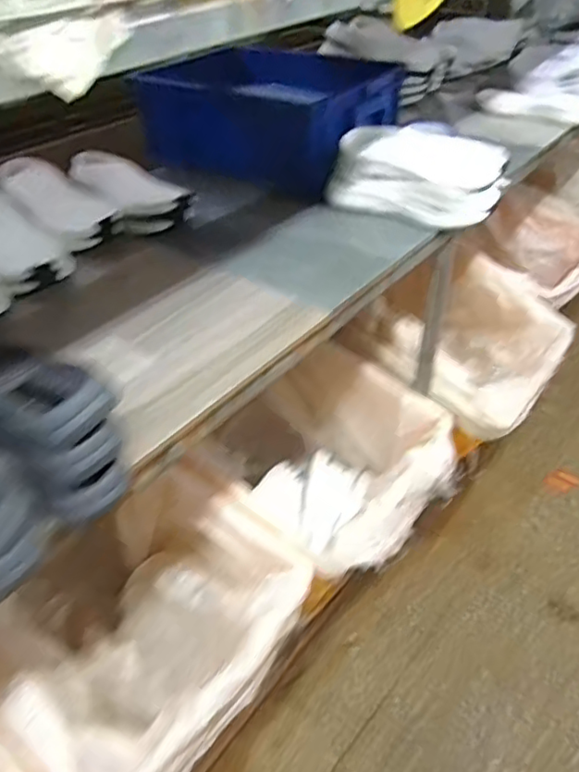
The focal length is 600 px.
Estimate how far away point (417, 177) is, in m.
0.961
